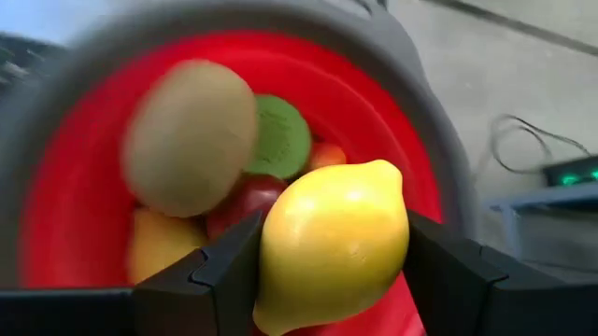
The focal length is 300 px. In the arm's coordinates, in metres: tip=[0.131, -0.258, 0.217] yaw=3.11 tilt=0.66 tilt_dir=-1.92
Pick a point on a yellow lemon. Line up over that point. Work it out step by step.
Yellow lemon: pixel (332, 244)
Going straight down, the gripper lands at: (334, 218)
Error right in the picture ≈ -0.009 m
Error up in the picture ≈ -0.009 m
Picture right, in the arm's axes = (cos(yaw), sin(yaw)) = (cos(3.11), sin(3.11)) = (-1.000, 0.032)
Picture up, in the arm's axes = (-sin(yaw), cos(yaw)) = (-0.032, -1.000)
Move = error right · picture right + error up · picture up = -0.009 · (-1.000, 0.032) + (-0.009) · (-0.032, -1.000) = (0.009, 0.009) m
New position = tip + move = (0.131, -0.258) + (0.009, 0.009) = (0.140, -0.249) m
Length of the move = √(0.009² + 0.009²) = 0.013 m
Already lined up (within 0.02 m)? 0.013 < 0.02, so yes
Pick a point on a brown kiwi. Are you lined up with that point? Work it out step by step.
Brown kiwi: pixel (192, 135)
Going straight down, the gripper lands at: (334, 218)
Error right in the picture ≈ -0.053 m
Error up in the picture ≈ 0.032 m
Picture right, in the arm's axes = (cos(yaw), sin(yaw)) = (cos(3.11), sin(3.11)) = (-1.000, 0.032)
Picture up, in the arm's axes = (-sin(yaw), cos(yaw)) = (-0.032, -1.000)
Move = error right · picture right + error up · picture up = -0.053 · (-1.000, 0.032) + 0.032 · (-0.032, -1.000) = (0.052, -0.034) m
New position = tip + move = (0.131, -0.258) + (0.052, -0.034) = (0.183, -0.292) m
Length of the move = √(0.052² + (-0.034)²) = 0.062 m
Lined up (within 0.02 m)? 0.062 ≥ 0.02, so no
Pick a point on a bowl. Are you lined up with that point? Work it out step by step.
Bowl: pixel (65, 215)
Going straight down, the gripper lands at: (334, 218)
Error right in the picture ≈ -0.100 m
Error up in the picture ≈ 0.001 m
Picture right, in the arm's axes = (cos(yaw), sin(yaw)) = (cos(3.11), sin(3.11)) = (-1.000, 0.032)
Picture up, in the arm's axes = (-sin(yaw), cos(yaw)) = (-0.032, -1.000)
Move = error right · picture right + error up · picture up = -0.100 · (-1.000, 0.032) + 0.001 · (-0.032, -1.000) = (0.100, -0.004) m
New position = tip + move = (0.131, -0.258) + (0.100, -0.004) = (0.231, -0.262) m
Length of the move = √(0.100² + (-0.004)²) = 0.100 m
Lined up (within 0.02 m)? 0.100 ≥ 0.02, so no
